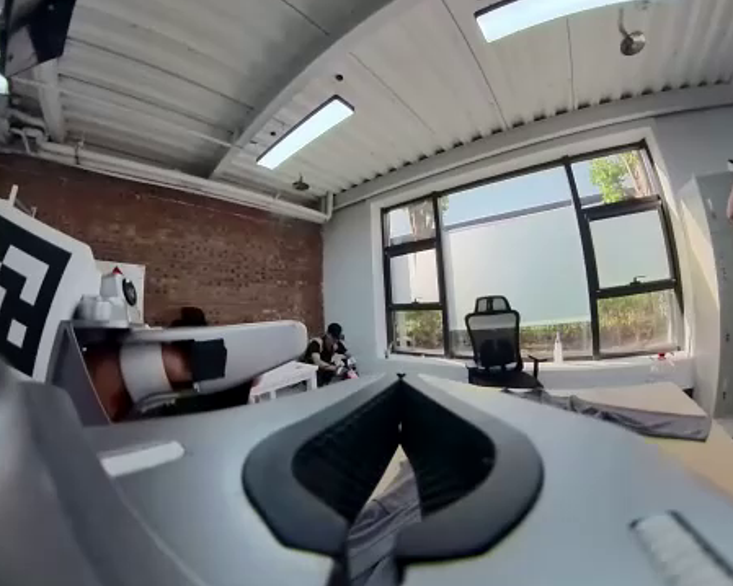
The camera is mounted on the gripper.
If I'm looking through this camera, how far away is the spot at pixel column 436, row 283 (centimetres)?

303.2

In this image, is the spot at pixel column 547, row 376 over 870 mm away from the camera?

yep

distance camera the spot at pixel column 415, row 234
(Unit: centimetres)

322.5

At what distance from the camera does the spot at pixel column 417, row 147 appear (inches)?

94.5

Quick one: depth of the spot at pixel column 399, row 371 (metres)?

3.062

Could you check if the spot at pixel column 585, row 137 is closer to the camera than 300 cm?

yep

